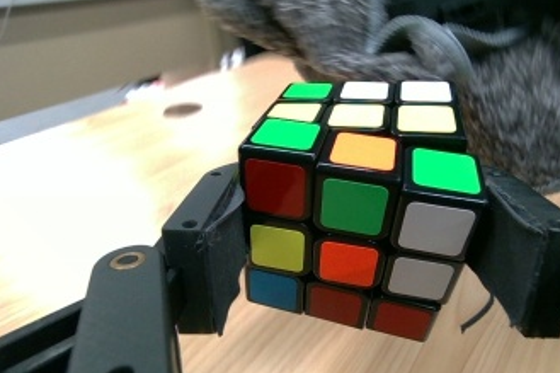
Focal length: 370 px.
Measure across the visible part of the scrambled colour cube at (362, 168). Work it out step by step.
True span: about 7.5 cm
Edges: (362, 82), (362, 327)
Span in the image = 327 - 82 = 245 px
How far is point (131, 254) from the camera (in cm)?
7.3
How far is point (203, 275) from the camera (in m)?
0.074
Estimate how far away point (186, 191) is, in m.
0.313
